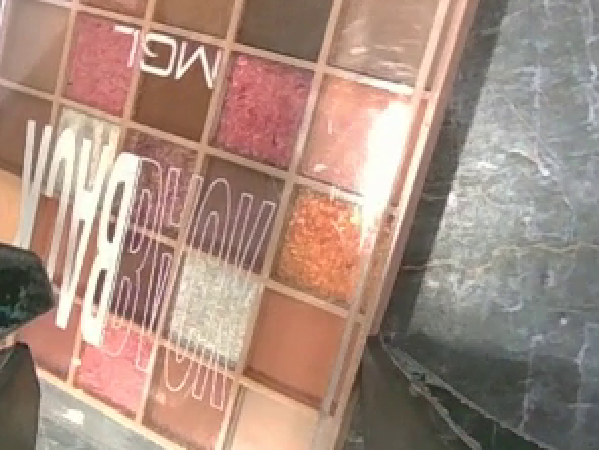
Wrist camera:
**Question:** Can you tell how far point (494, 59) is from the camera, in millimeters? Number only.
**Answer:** 144

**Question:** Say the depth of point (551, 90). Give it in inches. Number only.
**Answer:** 5.5

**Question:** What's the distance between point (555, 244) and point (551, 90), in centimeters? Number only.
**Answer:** 2.4

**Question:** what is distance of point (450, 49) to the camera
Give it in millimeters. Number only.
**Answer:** 145

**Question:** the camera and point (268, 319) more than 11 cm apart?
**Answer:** Yep

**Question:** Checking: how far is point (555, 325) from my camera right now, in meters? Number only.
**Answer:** 0.140

